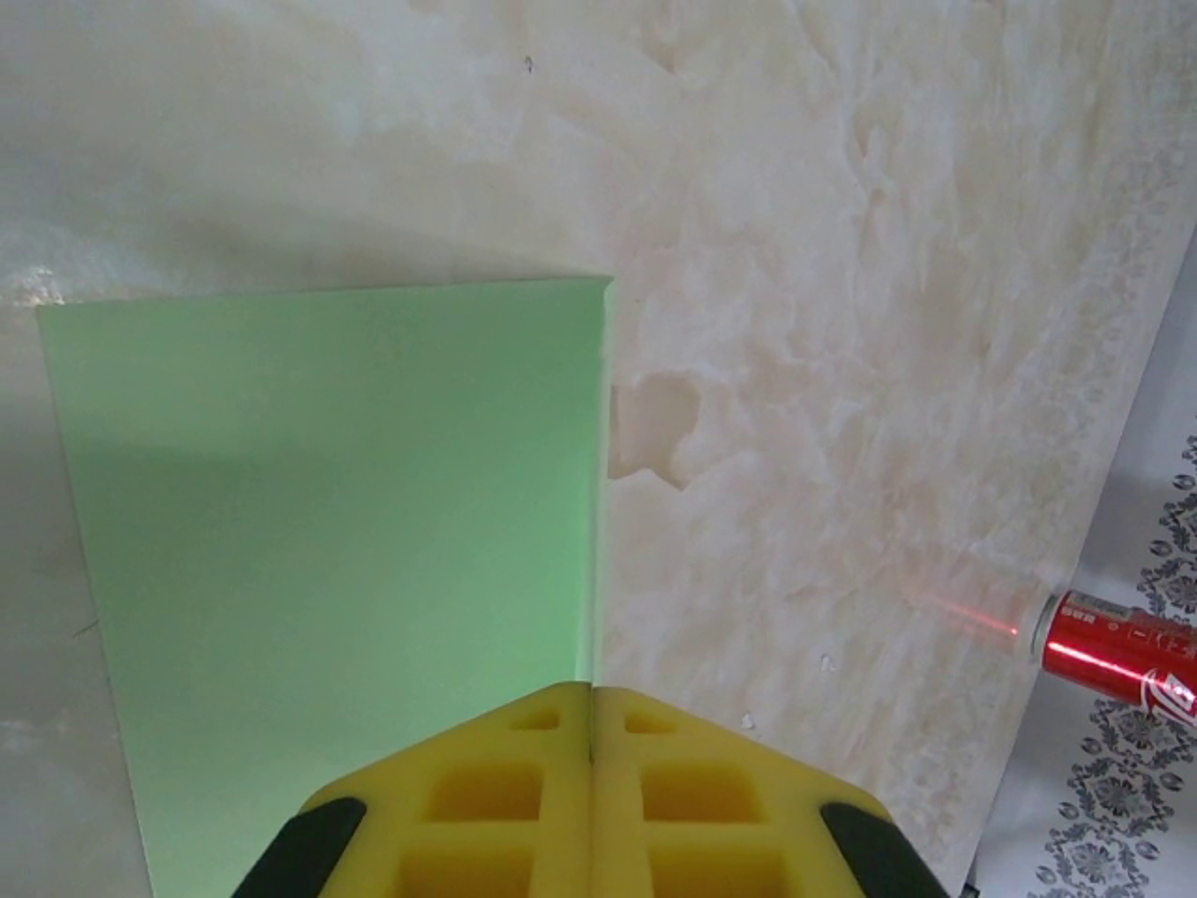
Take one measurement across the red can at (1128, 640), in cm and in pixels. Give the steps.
Physical size ≈ 6.4 cm
Edge pixels: (1110, 695), (1139, 609)
Size in pixels = √((1139 - 1110)² + (695 - 609)²) = 91 px
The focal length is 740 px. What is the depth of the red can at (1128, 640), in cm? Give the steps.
Distance from the camera = focal length × physical size / size in pixels = 740 × 6.4 / 91 = 52.0 cm
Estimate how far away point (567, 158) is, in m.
0.136
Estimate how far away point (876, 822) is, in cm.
6.1
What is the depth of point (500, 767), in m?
0.071
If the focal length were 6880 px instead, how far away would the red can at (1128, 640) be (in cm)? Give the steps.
Distance from the camera = focal length × physical size / size in pixels = 6880 × 6.4 / 91 = 483.9 cm
